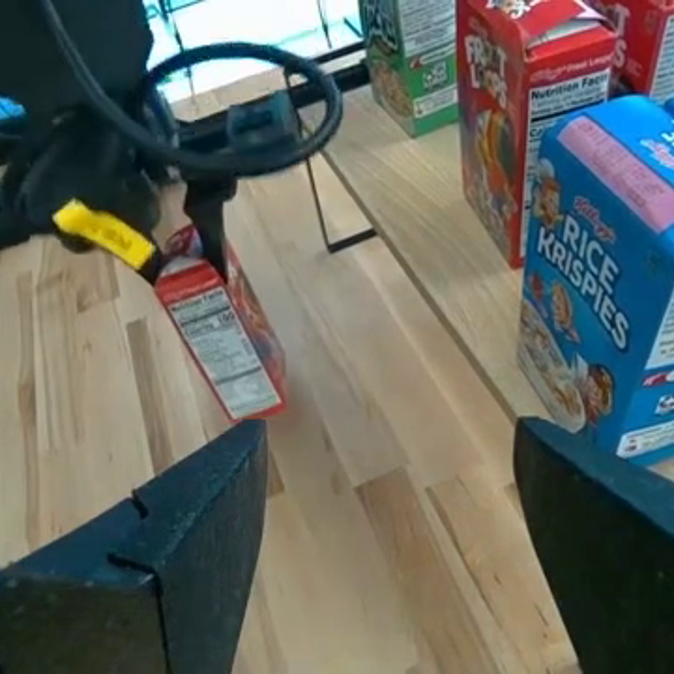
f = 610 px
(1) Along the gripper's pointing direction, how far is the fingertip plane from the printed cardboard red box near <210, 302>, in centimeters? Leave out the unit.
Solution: 25.6
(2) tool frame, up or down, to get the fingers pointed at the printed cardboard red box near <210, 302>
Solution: down
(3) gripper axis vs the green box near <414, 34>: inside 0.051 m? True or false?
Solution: false
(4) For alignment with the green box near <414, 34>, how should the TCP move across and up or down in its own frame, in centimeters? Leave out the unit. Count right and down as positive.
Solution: (+3.4, -9.9)
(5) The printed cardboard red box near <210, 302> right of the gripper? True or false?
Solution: false
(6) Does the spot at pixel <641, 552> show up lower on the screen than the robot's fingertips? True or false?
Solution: true
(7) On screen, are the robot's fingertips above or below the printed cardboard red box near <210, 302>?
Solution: below
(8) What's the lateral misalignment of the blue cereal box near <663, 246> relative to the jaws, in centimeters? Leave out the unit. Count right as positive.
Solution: +7.3
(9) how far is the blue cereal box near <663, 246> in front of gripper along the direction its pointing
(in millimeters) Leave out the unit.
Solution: 60
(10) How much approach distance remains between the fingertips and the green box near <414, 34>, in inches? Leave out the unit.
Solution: 12.6
